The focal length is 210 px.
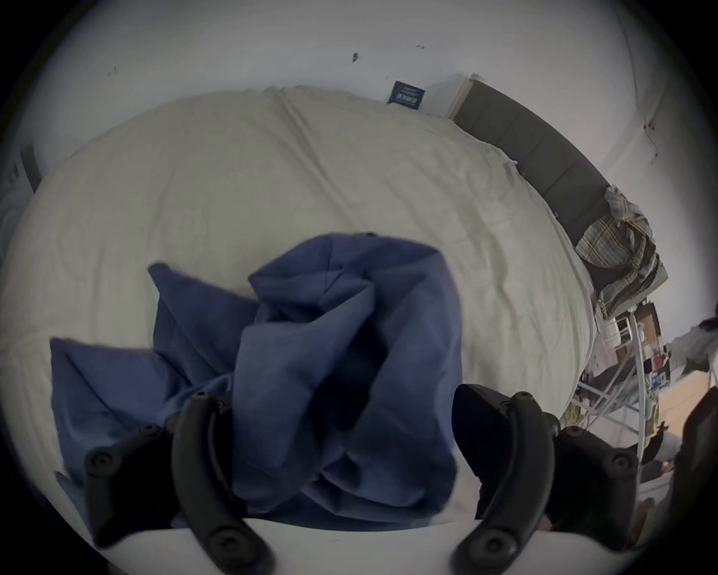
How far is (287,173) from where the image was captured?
24.9cm

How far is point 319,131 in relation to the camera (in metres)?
0.33

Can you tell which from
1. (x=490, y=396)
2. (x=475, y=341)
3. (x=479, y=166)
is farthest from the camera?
(x=479, y=166)

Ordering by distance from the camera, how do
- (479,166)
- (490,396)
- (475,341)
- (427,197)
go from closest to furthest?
(490,396) < (475,341) < (427,197) < (479,166)

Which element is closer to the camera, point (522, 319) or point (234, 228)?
point (234, 228)

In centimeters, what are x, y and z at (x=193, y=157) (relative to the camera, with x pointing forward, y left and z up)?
(22.1, 25.5, 20.2)

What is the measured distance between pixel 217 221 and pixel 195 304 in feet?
0.35

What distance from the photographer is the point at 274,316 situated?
132 mm

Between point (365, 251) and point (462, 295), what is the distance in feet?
0.54

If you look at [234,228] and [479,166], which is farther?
[479,166]

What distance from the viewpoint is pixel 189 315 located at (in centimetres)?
12.3

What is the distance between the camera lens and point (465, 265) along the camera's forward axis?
27.0 cm

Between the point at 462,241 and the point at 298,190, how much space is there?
241 mm

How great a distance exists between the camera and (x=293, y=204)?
8.90 inches

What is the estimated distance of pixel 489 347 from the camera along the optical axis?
223 mm

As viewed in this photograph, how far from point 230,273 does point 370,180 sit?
0.23 meters

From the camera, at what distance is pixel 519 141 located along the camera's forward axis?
565 mm

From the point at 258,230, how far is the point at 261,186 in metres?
0.07

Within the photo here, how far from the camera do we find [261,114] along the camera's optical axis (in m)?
0.34

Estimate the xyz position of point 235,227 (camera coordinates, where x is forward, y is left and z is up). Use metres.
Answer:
(0.191, 0.128, 0.063)

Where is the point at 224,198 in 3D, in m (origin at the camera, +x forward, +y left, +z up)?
(0.202, 0.157, 0.105)

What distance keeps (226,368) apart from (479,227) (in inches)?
15.60

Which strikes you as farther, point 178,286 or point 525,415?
point 178,286
